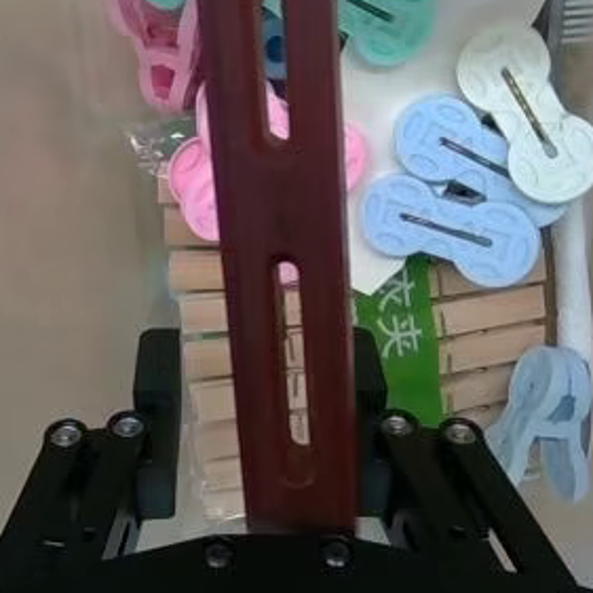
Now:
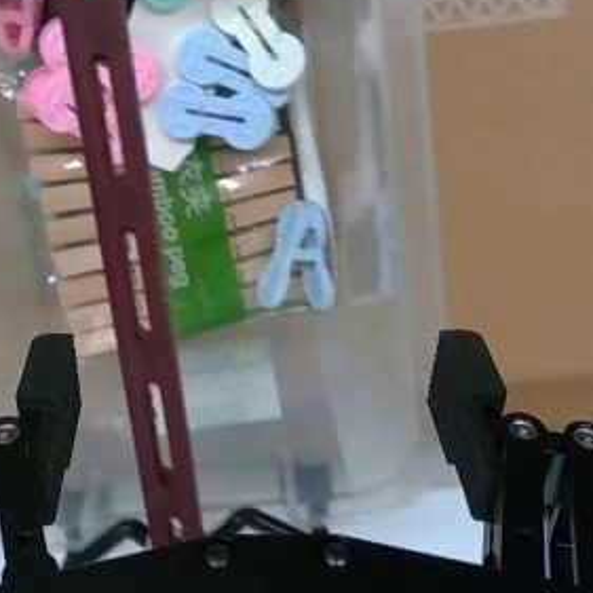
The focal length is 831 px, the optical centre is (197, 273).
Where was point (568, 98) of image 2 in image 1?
out of view
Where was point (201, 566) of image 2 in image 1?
on the gripper
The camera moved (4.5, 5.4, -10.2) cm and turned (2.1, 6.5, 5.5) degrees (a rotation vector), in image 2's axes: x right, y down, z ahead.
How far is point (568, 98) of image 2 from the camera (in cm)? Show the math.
Same point in image 1: out of view, so can't triangulate
Estimated depth ≈ 40.1 cm
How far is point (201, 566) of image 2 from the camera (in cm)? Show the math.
Same point in image 1: it moves with the camera, so can't triangulate
Estimated depth ≈ 12.3 cm
